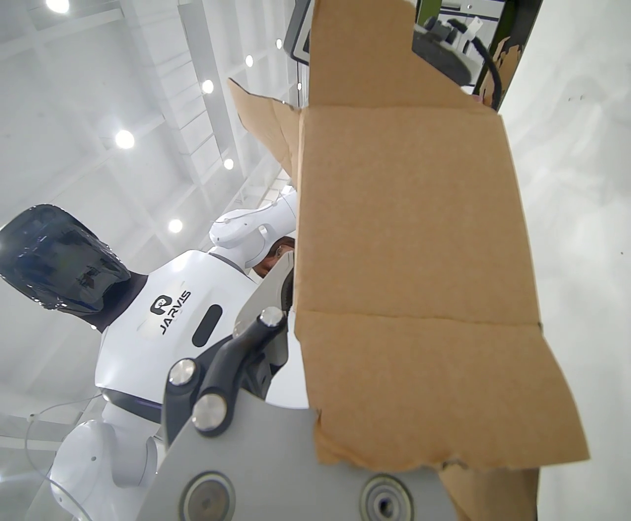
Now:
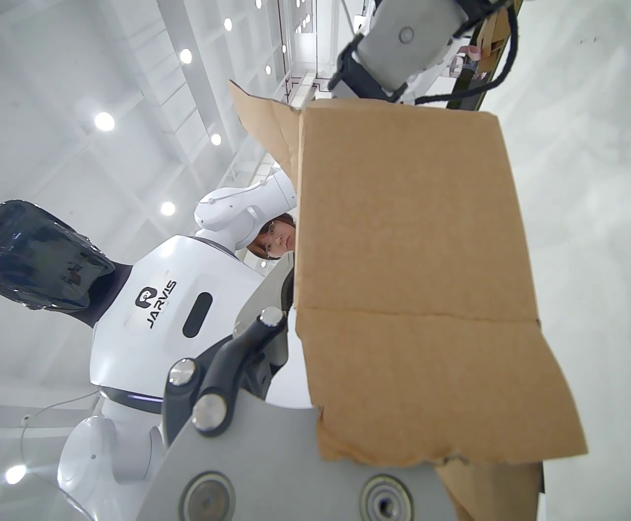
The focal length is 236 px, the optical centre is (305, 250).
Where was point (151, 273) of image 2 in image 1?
[167, 282]
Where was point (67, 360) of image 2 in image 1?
[55, 370]
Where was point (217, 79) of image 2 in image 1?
[235, 109]
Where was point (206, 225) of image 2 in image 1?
[220, 242]
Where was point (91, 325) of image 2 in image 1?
[101, 330]
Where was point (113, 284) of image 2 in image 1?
[127, 292]
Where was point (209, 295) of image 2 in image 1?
[219, 307]
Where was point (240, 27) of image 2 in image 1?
[260, 64]
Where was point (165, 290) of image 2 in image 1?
[180, 299]
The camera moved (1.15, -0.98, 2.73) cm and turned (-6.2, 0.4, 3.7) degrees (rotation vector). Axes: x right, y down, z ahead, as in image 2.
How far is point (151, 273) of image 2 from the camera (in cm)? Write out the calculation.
Match in image 1: (167, 282)
Lens distortion: small
Without the rotation = (167, 282) rotated by (6.2, -0.4, -3.7) degrees = (168, 265)
Disparity in x = 168 - 151 = 17 px
Pixels from centre = 168 - 305 = -137 px
Depth = (focal length × move right - pixels from centre × move ahead) / disparity = (236 × 1.15 - (-137) × 2.73) / 17 = (271.4 - (-374.01)) / 17 = 645.41 / 17 = 38.0 cm
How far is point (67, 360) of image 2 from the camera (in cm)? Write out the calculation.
Match in image 1: (55, 370)
Lens distortion: too large to triangulate
Estimated depth ≈ 330.7 cm
